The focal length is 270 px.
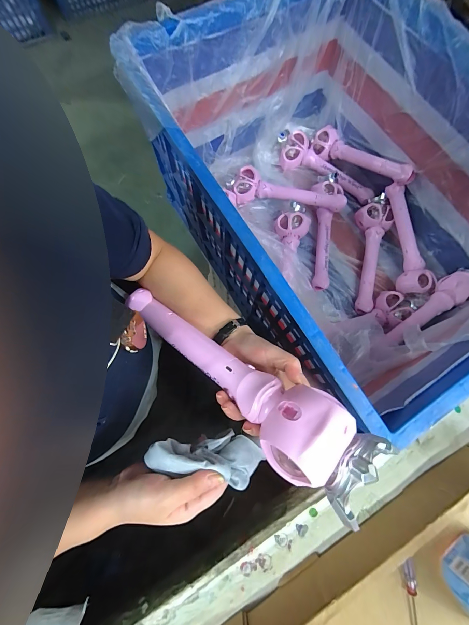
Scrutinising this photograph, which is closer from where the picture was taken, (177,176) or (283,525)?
(283,525)

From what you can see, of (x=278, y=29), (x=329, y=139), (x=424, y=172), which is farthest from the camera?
(x=329, y=139)

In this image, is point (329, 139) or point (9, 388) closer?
point (9, 388)

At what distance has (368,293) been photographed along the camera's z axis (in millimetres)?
768

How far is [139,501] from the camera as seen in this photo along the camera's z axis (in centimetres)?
25.8

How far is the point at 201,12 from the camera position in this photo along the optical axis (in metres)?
0.499

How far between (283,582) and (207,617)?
0.095m

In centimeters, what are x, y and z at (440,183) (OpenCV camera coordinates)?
(52.1, -32.5, 67.6)

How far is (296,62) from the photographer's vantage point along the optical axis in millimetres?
680

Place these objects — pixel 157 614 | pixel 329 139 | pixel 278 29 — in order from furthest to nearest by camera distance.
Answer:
pixel 329 139, pixel 278 29, pixel 157 614

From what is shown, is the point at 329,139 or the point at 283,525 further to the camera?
the point at 329,139

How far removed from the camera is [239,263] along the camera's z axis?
0.560 m

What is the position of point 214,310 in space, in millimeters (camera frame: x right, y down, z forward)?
(-26, -2, 357)

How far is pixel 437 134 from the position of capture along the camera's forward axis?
2.025 ft

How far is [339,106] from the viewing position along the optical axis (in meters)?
0.789

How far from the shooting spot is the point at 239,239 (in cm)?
40.8

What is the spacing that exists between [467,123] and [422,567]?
0.778m

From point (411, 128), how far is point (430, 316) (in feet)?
1.533

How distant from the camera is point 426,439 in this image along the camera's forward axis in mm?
357

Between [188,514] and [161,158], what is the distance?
71.7 centimetres

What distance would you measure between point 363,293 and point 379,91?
0.515m

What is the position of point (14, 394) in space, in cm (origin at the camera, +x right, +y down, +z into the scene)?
(-12.9, 4.8, 15.8)

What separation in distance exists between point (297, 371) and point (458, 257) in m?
0.742
